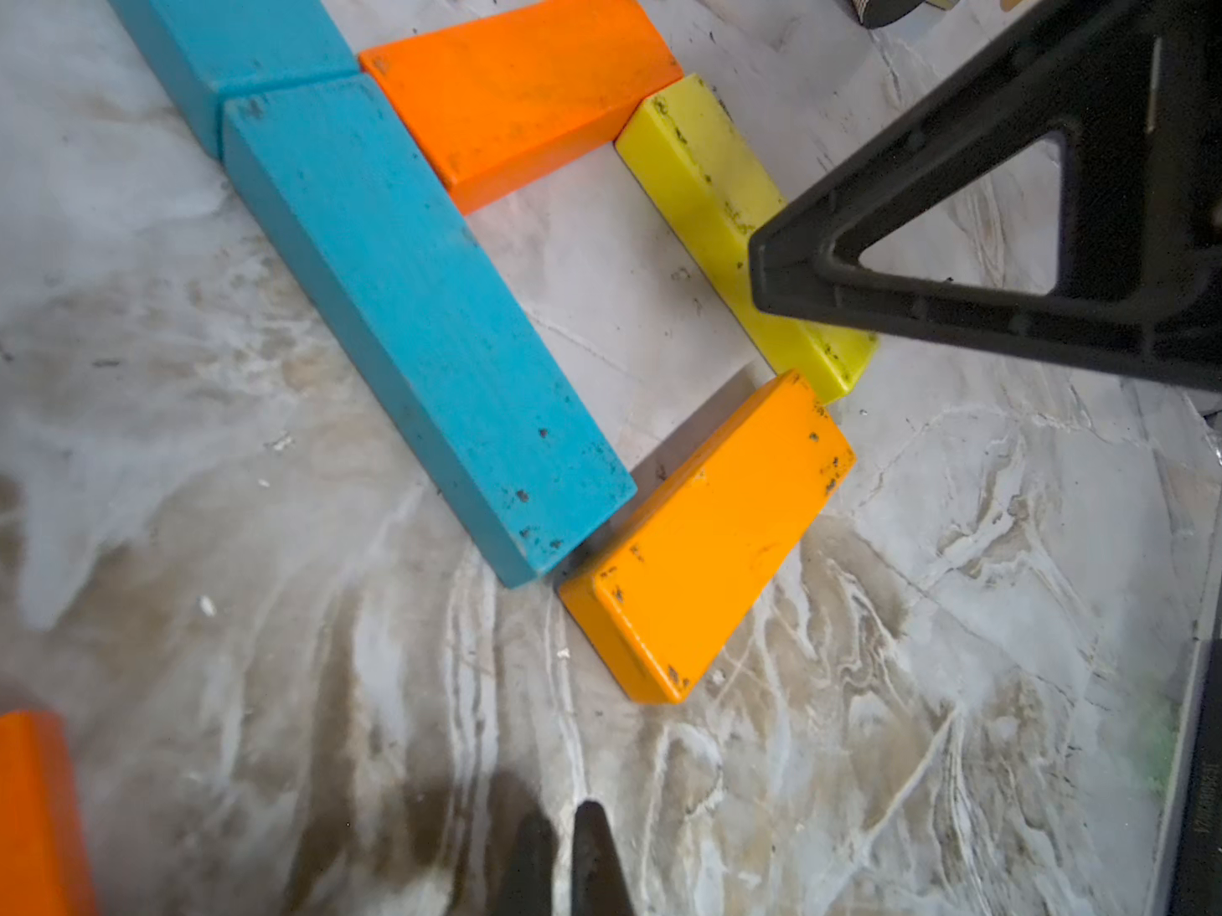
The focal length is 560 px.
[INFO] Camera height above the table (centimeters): 10
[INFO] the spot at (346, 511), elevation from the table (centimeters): 0
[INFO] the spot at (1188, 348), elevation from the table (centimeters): 8
